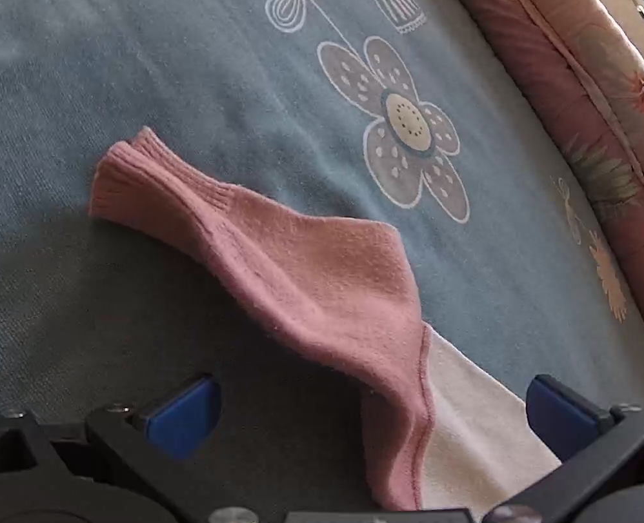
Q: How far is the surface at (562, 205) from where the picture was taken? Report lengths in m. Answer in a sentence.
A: The camera is separated from the surface at (562, 205) by 0.584m.
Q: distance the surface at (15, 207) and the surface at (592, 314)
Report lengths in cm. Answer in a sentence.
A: Between the surface at (15, 207) and the surface at (592, 314), the distance is 57.6cm.
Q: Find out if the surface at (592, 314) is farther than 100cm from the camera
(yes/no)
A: No.
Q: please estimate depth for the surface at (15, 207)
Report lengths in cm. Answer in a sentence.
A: The surface at (15, 207) sits 14.7cm from the camera.
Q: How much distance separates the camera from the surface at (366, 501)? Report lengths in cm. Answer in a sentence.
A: From the lens, the surface at (366, 501) is about 19.7cm away.
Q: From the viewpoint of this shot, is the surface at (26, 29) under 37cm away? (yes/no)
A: Yes.
